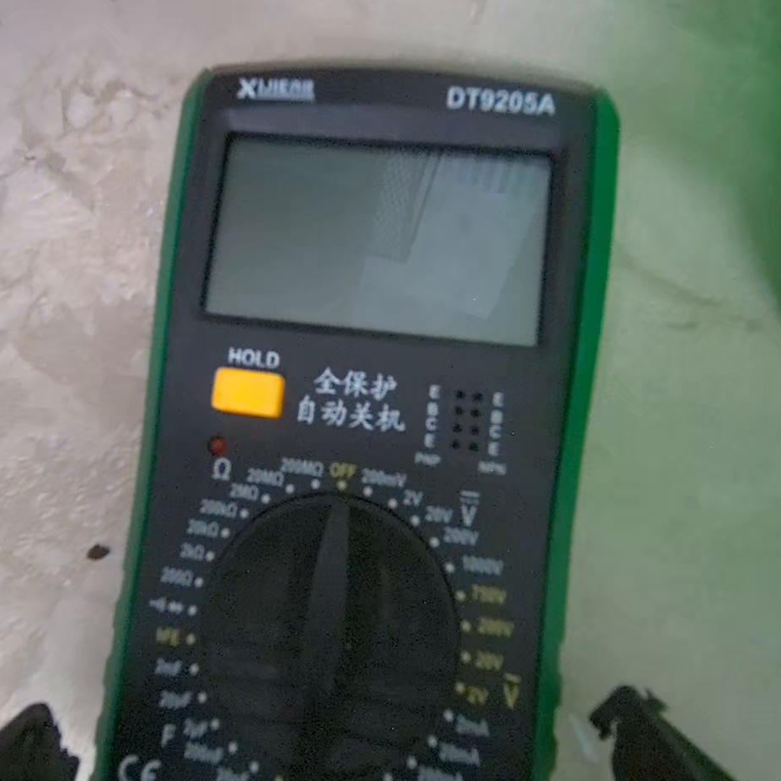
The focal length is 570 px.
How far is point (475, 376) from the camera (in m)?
0.103
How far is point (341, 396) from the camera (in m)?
0.104
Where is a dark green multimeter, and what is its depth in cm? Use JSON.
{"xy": [367, 442], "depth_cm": 10.2}
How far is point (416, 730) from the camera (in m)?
0.096
